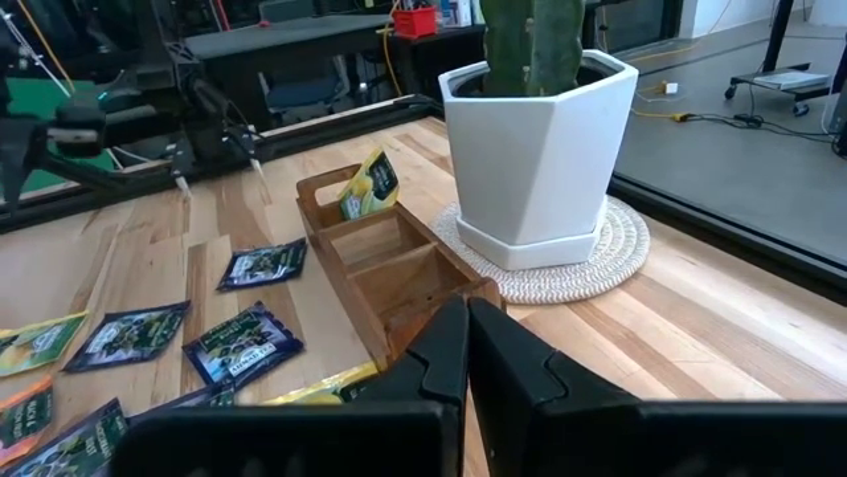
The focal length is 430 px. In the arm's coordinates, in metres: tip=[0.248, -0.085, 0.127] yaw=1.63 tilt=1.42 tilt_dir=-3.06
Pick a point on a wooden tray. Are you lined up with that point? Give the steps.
Wooden tray: pixel (395, 272)
Going straight down, the gripper lands: below the picture
Gap right in the picture ≈ -0.053 m
Gap up in the picture ≈ 0.167 m
Picture right, in the arm's axes = (cos(yaw), sin(yaw)) = (cos(1.63), sin(1.63)) = (-0.059, 0.998)
Picture up, in the arm's axes = (-sin(yaw), cos(yaw)) = (-0.998, -0.059)
Move = gap right * picture right + gap up * picture up = -0.053 * (-0.059, 0.998) + 0.167 * (-0.998, -0.059) = (-0.164, -0.063) m
Goal = tip + move = (0.248, -0.085) + (-0.164, -0.063) = (0.084, -0.148) m
Distance to move = sqrt((-0.164)^2 + (-0.063)^2) = 0.176 m
Lined up (within 0.02 m)? 0.176 >= 0.02, so no
